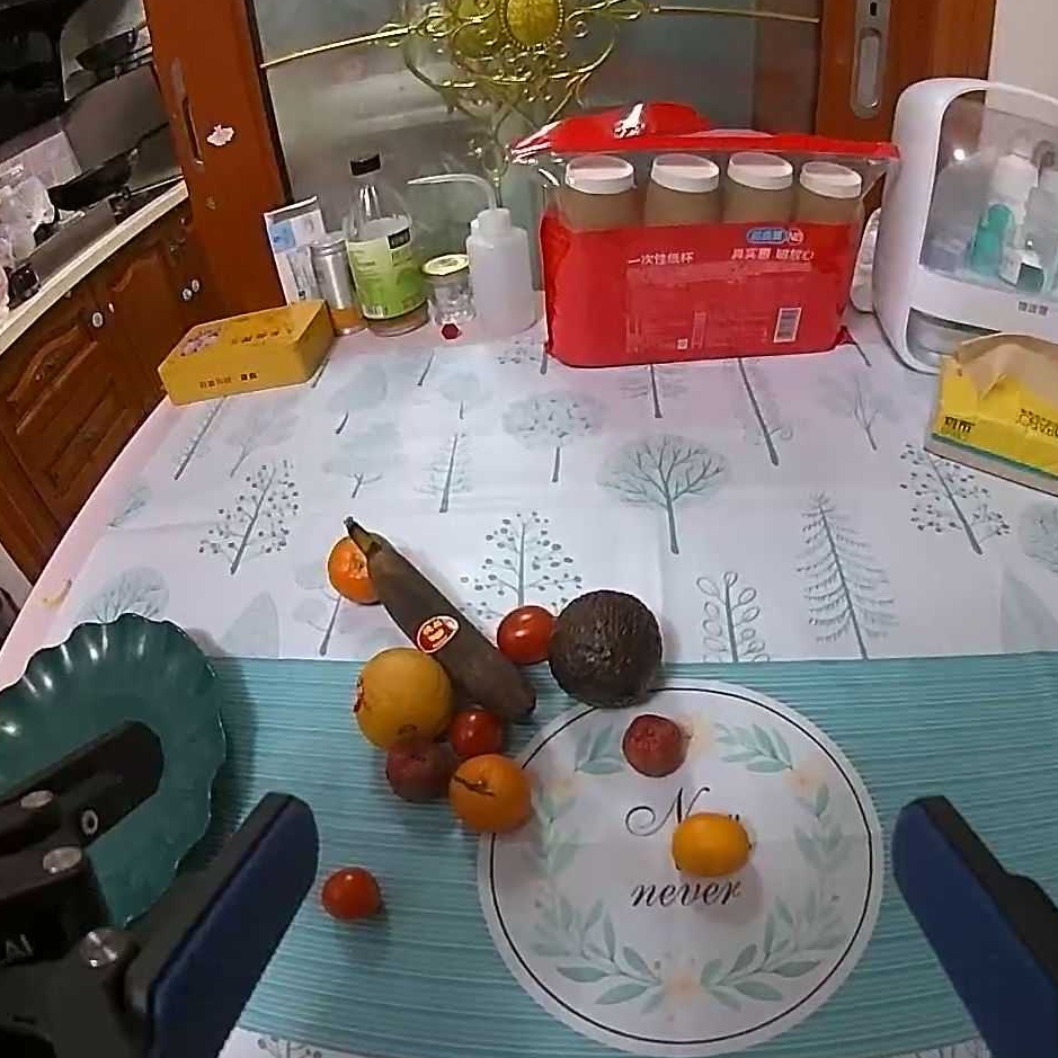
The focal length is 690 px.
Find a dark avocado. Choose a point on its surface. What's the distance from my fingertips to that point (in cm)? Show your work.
Where the fingertips would meet: at (611, 788), depth ~ 12.9 cm
Dark avocado: at (604, 643), depth ~ 34.2 cm
Forward = object depth - fingertip depth = 34.2 - 12.9 = 21.3 cm
Right of the fingertips ~ -0.2 cm
Down from the fingertips ~ -1.4 cm
Total distance = sqrt(forward**2 + right**2 + down**2) = sqrt(21.3**2 + (-0.2)**2 + (-1.4)**2) = 21.3 cm
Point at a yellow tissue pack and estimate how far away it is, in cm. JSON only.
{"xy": [1005, 415], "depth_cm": 46.7}
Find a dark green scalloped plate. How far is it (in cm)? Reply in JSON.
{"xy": [116, 669], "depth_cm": 38.8}
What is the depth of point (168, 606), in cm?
43.9
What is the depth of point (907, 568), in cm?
43.9
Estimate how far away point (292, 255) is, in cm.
65.1
